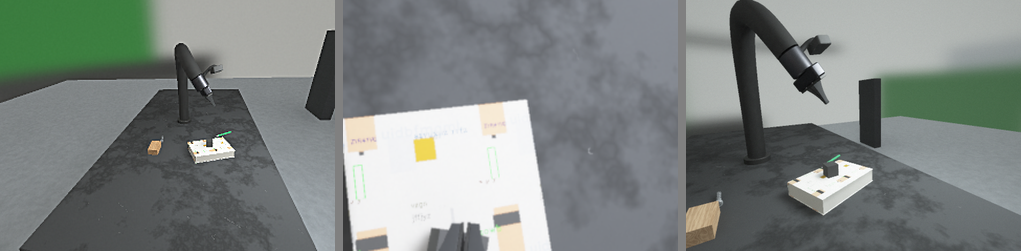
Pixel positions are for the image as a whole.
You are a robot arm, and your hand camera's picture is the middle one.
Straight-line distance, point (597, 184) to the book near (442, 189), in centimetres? Roughly 13.6 cm.
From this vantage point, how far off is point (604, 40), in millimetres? Roughly 418 mm.
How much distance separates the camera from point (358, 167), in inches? Its depth is about 12.1 in.
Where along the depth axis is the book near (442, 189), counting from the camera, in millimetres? Approximately 322 mm.
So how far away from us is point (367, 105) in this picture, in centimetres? Roughly 34.7 cm.
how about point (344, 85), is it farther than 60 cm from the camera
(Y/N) N
